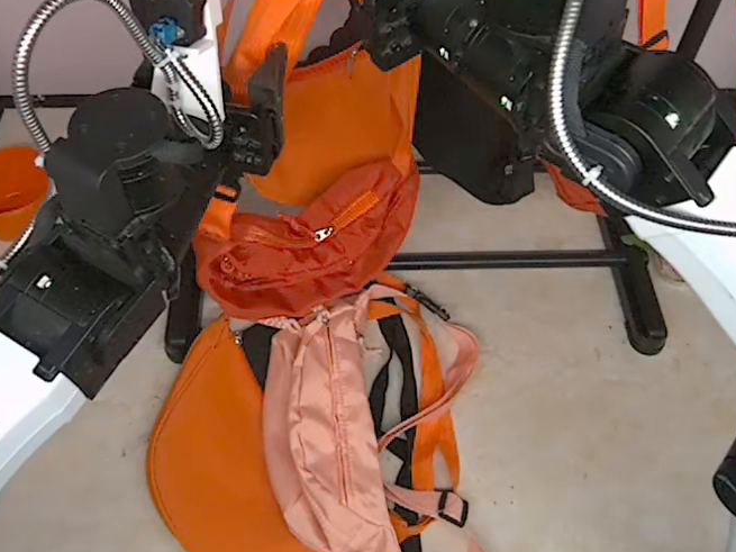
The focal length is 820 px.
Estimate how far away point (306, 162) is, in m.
0.920
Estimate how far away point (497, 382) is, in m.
0.946
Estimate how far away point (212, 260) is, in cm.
72.9
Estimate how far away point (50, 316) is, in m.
0.464
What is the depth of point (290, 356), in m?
0.908
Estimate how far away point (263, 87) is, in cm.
57.1
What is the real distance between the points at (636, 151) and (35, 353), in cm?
34.0
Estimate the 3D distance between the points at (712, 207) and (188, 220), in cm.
30.7
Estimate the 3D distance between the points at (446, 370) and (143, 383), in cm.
35.3
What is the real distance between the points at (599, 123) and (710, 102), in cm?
6.6
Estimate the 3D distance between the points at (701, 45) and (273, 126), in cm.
51.2
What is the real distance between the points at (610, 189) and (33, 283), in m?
0.327
